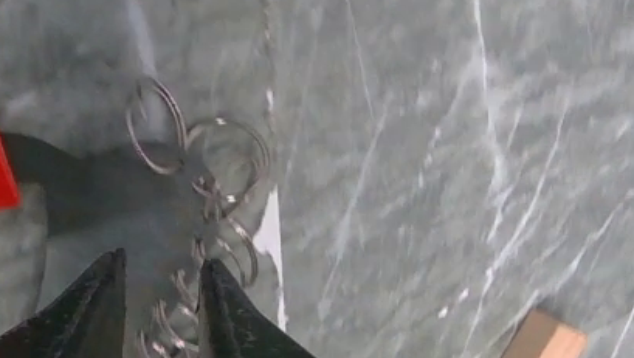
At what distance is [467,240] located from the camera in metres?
0.26

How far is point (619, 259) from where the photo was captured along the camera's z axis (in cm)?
31.8

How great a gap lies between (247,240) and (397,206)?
0.06 meters

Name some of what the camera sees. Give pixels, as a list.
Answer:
- keyring (174,320)

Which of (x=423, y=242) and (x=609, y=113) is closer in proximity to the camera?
(x=423, y=242)

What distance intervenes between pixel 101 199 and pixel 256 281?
0.06 meters

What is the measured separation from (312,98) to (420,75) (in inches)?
1.57

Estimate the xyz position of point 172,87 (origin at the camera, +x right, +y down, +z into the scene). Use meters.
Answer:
(-0.037, -0.024, 0.170)

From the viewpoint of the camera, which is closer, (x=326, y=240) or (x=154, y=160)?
(x=154, y=160)

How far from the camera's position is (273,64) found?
185mm

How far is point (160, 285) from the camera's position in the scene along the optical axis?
17.8cm

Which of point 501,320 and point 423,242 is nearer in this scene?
point 423,242

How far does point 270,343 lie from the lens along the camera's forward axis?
9.4 cm

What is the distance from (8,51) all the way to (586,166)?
0.727ft

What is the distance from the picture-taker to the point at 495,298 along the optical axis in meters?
0.28

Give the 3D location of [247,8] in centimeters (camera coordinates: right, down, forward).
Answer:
(-1.9, -4.4, 17.5)

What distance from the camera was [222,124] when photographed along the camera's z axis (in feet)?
0.60

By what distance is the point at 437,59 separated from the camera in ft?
0.72
